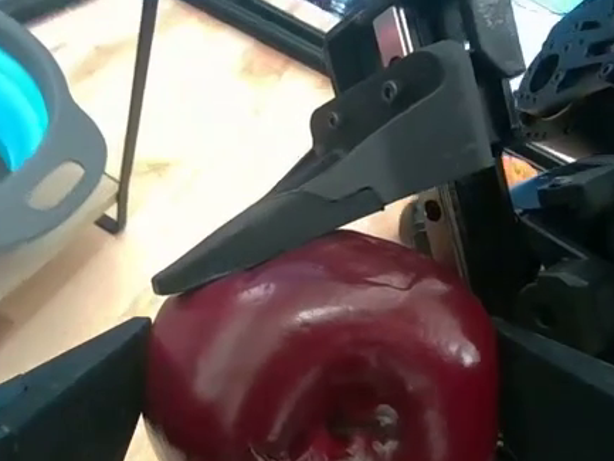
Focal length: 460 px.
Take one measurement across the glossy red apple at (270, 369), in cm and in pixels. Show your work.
Actual span ~ 7.0 cm
Opposite edges: (148, 369), (497, 369)
Apparent span = 497 - 148 = 349 px
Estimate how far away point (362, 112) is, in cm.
12.1
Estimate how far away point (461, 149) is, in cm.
9.5
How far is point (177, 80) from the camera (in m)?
0.452
